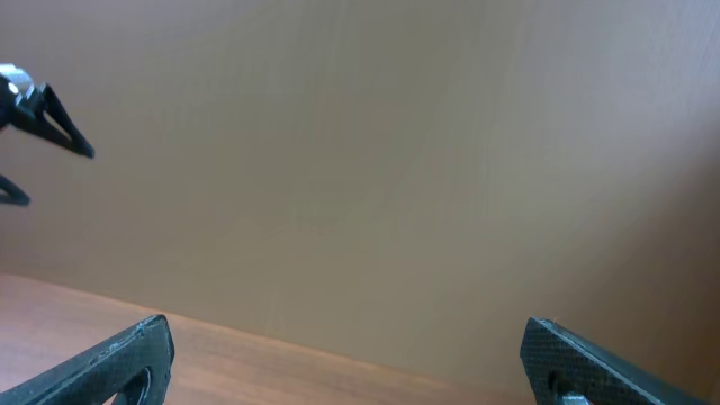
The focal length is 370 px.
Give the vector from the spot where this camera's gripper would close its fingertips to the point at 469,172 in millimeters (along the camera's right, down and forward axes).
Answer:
(173, -78, 463)

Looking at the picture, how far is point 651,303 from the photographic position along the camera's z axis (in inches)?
21.70

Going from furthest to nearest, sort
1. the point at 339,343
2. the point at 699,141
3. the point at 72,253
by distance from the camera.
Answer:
the point at 72,253
the point at 339,343
the point at 699,141

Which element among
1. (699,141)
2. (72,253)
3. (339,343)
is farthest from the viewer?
(72,253)

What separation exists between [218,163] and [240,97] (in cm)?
11.8

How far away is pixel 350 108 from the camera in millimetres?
566

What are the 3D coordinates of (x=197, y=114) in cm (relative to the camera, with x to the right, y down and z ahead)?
(-26.6, -14.5, 60.7)

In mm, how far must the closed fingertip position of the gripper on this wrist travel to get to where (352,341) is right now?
586

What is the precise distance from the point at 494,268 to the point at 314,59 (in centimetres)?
43.2

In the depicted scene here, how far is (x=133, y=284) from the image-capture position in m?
0.695

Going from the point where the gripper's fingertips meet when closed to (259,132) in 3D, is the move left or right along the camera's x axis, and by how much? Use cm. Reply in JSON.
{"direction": "left", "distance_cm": 15.9}

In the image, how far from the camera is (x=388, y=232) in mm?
597

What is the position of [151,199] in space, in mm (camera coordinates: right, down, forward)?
(-371, -3, 656)

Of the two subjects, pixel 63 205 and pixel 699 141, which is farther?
pixel 63 205

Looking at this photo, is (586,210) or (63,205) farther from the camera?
(63,205)

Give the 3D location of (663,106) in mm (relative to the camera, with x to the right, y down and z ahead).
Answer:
(421, -130, 496)

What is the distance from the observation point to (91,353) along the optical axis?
0.070m

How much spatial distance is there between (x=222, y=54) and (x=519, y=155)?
0.487 m

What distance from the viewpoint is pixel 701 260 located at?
1.736 ft

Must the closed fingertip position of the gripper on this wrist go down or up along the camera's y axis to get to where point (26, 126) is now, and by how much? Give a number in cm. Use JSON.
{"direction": "up", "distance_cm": 10.1}

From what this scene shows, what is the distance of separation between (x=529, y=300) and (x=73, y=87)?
853mm

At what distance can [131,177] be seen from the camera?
25.74 inches

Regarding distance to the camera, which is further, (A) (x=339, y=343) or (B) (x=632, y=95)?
(A) (x=339, y=343)

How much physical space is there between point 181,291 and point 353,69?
50.8 centimetres

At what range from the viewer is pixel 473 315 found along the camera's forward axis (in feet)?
1.966

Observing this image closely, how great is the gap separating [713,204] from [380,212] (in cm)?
47.3

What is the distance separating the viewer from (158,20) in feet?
1.916
